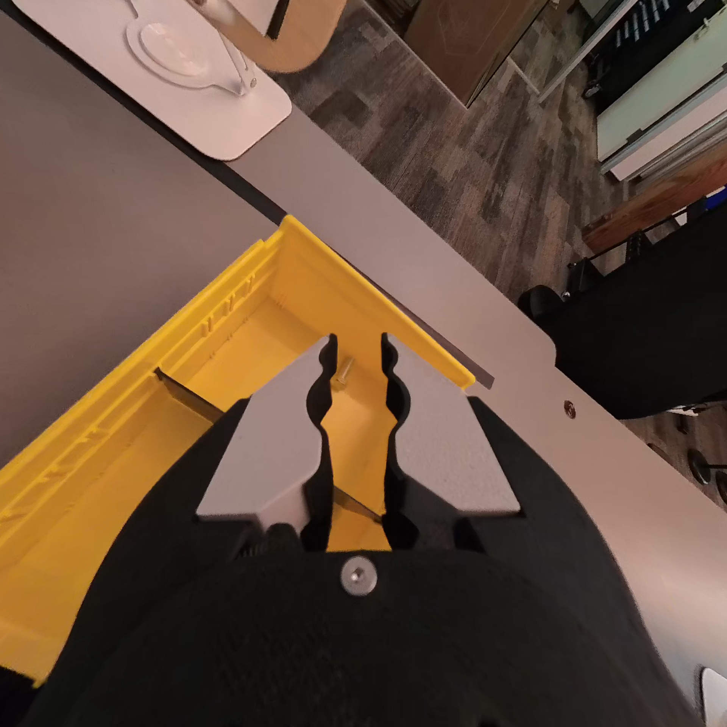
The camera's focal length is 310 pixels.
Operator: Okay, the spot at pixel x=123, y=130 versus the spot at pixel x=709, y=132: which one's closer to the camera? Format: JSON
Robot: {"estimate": "spot at pixel x=123, y=130"}
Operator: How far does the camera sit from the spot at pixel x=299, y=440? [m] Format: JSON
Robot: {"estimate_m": 0.080}
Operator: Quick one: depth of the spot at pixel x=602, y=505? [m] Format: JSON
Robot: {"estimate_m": 0.528}
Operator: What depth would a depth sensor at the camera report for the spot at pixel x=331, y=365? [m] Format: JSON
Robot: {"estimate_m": 0.125}
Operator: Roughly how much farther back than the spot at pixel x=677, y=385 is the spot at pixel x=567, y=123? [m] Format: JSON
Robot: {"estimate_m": 2.302}
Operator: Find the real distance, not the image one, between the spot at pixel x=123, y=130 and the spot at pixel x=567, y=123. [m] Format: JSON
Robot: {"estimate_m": 4.118}
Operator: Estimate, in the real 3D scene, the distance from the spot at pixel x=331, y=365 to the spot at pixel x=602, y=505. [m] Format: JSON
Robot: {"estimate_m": 0.636}
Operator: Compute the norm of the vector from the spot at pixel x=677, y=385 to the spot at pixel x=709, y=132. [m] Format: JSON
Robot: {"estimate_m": 4.095}
